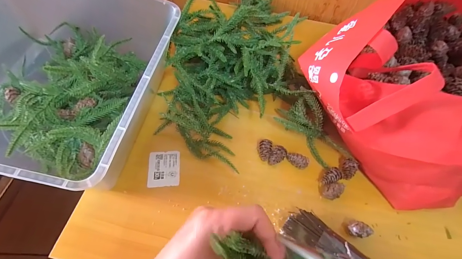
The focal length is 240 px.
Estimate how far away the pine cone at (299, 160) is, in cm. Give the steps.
Endpoints: (286, 154), (308, 165)
True span: about 3.9 cm
Span in the image = sqrt((308 - 286)^2 + (165 - 154)^2) = 25 px
Depth = focal length * true span / span in the image = 240 * 3.9 / 25 = 37.4 cm
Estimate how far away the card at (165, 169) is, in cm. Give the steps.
Endpoints: (163, 151), (163, 186)
True span: about 5.6 cm
Span in the image = 186 - 151 = 35 px
Depth = focal length * true span / span in the image = 240 * 5.6 / 35 = 38.4 cm
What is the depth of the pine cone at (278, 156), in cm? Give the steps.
Endpoints: (280, 145), (272, 165)
True span: about 3.5 cm
Span in the image = sqrt((280 - 272)^2 + (165 - 145)^2) = 22 px
Depth = focal length * true span / span in the image = 240 * 3.5 / 22 = 38.2 cm
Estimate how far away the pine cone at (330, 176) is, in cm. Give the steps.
Endpoints: (319, 175), (342, 175)
True span: about 3.6 cm
Span in the image = 342 - 319 = 23 px
Depth = focal length * true span / span in the image = 240 * 3.6 / 23 = 37.6 cm
